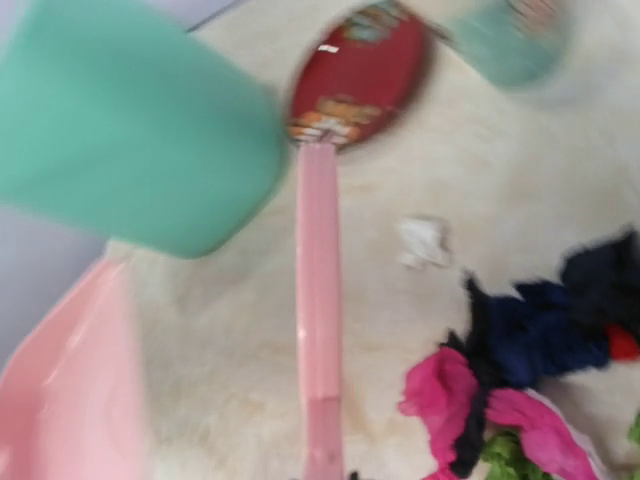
(1) camera-to-spot at (255, 42) minus camera-to-spot at (254, 458)?
Solution: Estimated 23.6 cm.
(2) What distance separates the spot at (195, 129) from the camera?
Solution: Roughly 41.1 cm.
(3) Compare the depth of the spot at (581, 160) and the spot at (33, 93). Which is farther?
Solution: The more distant is the spot at (33, 93).
(4) What's the depth to the spot at (499, 414)?
Solution: About 23.8 cm from the camera.
(5) i need the depth for the spot at (496, 425)
Solution: Roughly 25.7 cm from the viewpoint.
(6) distance from the spot at (33, 93) to the spot at (496, 425)?
Solution: Looks like 36.5 cm.
